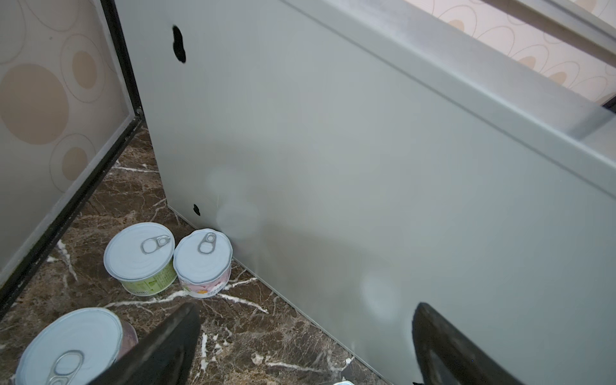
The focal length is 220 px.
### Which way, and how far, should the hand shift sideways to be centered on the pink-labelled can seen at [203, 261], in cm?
left: 13.7 centimeters

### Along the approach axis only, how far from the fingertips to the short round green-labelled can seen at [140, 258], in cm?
15.2 centimeters

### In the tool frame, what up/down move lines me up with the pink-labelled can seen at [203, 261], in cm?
down: 12.3 centimeters

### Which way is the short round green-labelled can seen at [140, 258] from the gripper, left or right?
left

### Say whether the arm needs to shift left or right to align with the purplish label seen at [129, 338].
left

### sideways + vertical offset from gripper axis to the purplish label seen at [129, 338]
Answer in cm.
left: 19.9 centimeters and down: 16.2 centimeters

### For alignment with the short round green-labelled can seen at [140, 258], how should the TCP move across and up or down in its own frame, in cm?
left: 20.8 centimeters and down: 10.6 centimeters

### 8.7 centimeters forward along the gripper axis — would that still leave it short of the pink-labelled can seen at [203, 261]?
yes

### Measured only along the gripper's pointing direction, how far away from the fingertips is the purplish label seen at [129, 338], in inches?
3.6 inches

